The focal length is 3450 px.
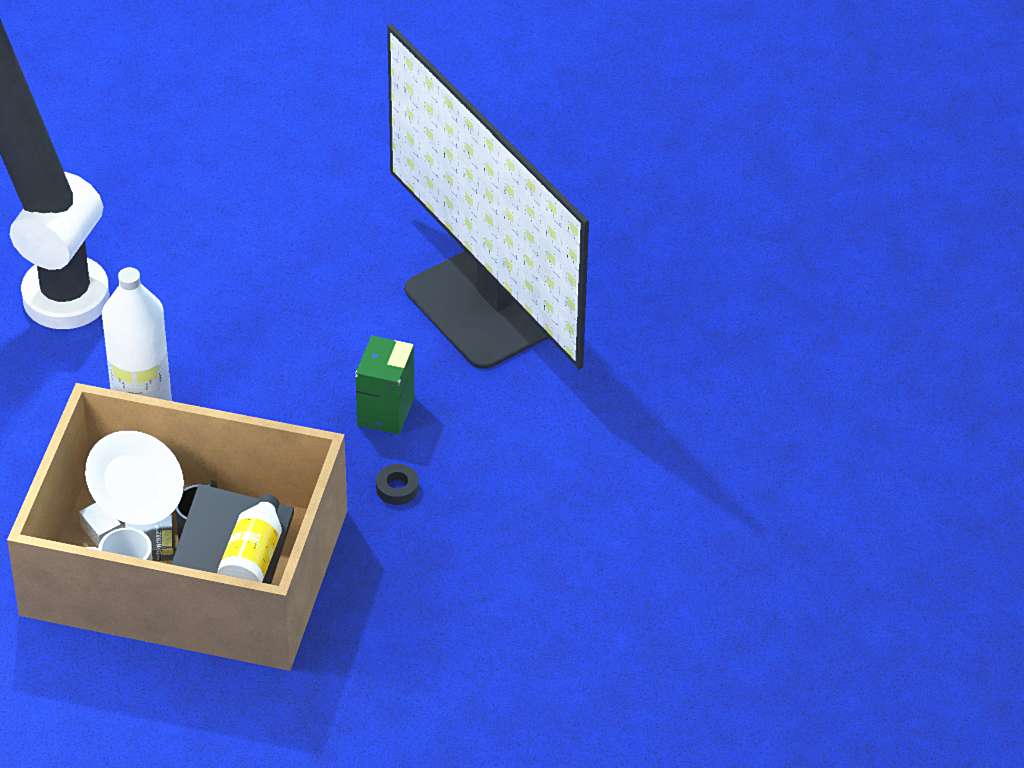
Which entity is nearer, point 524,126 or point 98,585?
point 98,585

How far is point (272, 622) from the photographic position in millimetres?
4761

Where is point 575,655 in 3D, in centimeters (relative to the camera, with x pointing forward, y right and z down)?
(485.8, 8.9, 38.2)

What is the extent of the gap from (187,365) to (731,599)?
3.009 feet

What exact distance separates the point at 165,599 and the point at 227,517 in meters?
0.159

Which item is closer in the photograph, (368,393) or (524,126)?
(368,393)

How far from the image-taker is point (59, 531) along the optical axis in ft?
16.310

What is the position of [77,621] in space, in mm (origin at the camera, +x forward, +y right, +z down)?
(4870, -613, 335)

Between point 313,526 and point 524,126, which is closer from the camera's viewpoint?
point 313,526

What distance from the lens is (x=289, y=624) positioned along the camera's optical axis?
15.647 feet

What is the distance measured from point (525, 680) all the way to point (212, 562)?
46.8 centimetres

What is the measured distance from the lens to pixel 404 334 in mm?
5263

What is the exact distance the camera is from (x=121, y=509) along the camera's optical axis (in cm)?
487.0

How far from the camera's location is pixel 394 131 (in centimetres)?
528.7

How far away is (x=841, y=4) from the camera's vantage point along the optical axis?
5.774m

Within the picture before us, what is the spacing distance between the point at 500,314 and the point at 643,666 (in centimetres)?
69.4

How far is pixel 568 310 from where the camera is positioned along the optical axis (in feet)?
16.537
